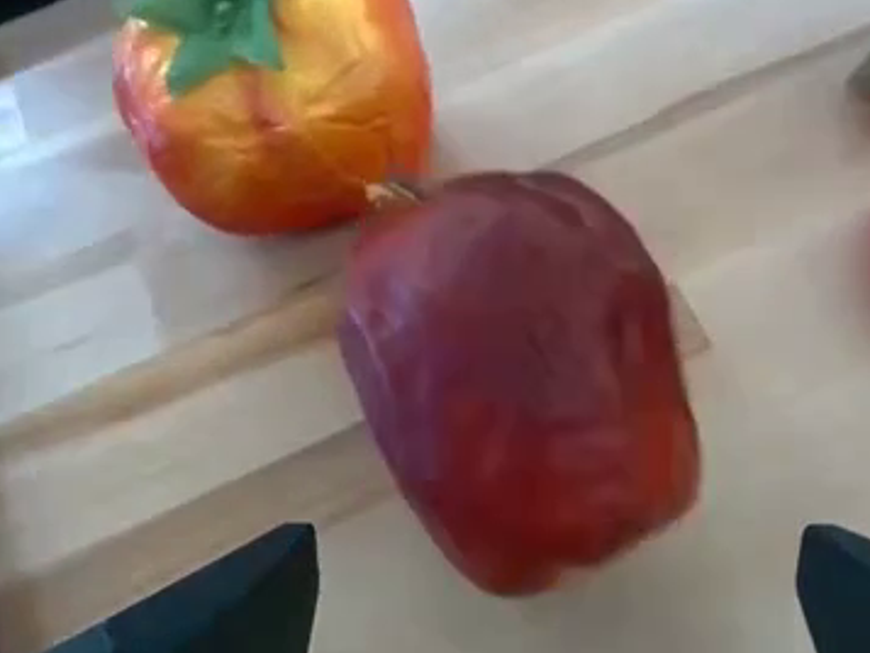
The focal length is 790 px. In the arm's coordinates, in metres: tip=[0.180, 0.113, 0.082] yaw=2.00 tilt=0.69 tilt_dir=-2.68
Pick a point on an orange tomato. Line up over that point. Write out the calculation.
Orange tomato: at (271, 96)
Where the gripper would land: (543, 616)
Offset right in the picture ~ -0.063 m
Offset up in the picture ~ 0.113 m
Picture right, in the arm's axes = (cos(yaw), sin(yaw)) = (cos(2.00), sin(2.00)) = (-0.416, 0.909)
Picture up, in the arm's axes = (-sin(yaw), cos(yaw)) = (-0.909, -0.416)
Move = offset right * picture right + offset up * picture up = -0.063 * (-0.416, 0.909) + 0.113 * (-0.909, -0.416) = (-0.077, -0.104) m
Goal = tip + move = (0.180, 0.113) + (-0.077, -0.104) = (0.103, 0.009) m
Length of the move = sqrt((-0.077)**2 + (-0.104)**2) = 0.129 m
Lined up already (within 0.02 m)? 0.129 >= 0.02, so no
